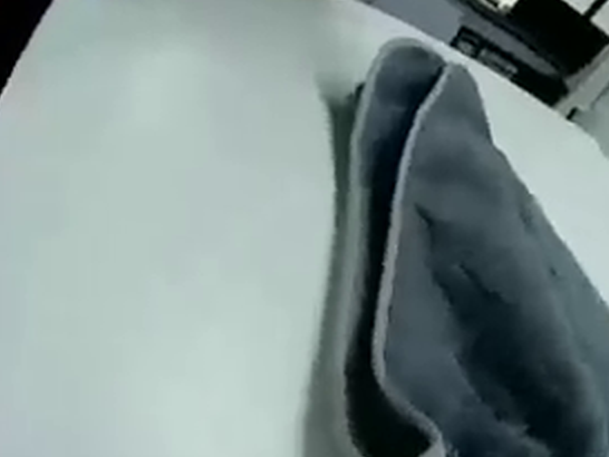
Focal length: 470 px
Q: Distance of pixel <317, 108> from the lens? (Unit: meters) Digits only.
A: 0.348
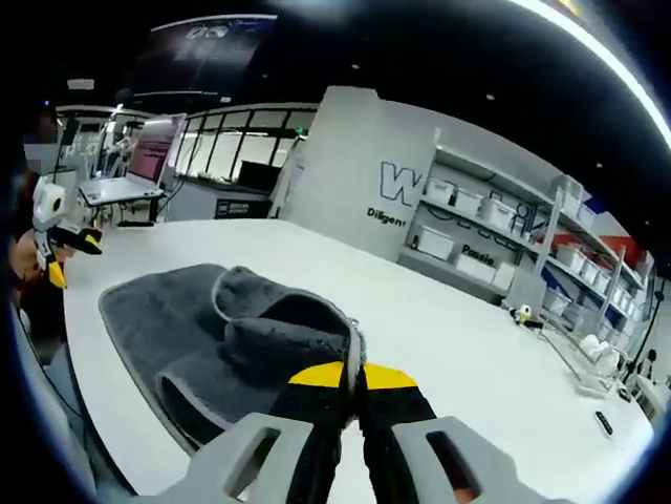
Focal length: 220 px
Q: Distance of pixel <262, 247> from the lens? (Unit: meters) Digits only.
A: 0.723
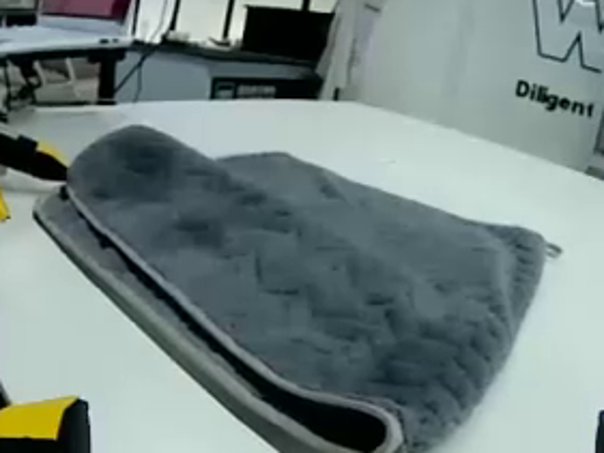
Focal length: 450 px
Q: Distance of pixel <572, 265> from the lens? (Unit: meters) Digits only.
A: 0.420
